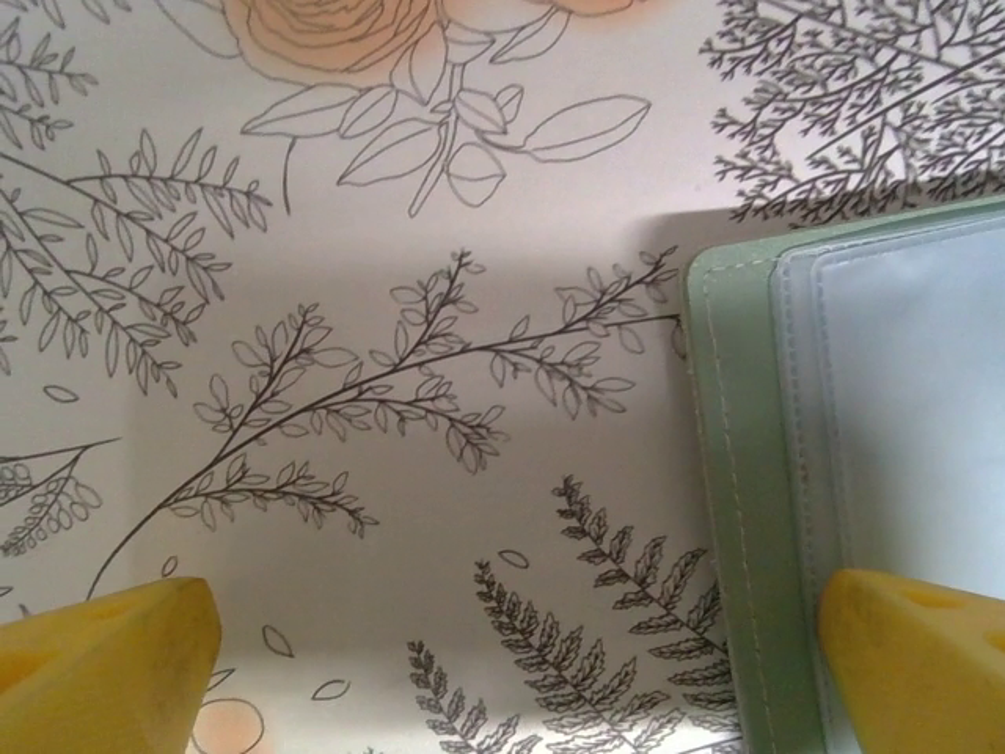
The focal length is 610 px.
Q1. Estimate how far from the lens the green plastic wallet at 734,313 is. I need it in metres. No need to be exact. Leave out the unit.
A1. 0.09

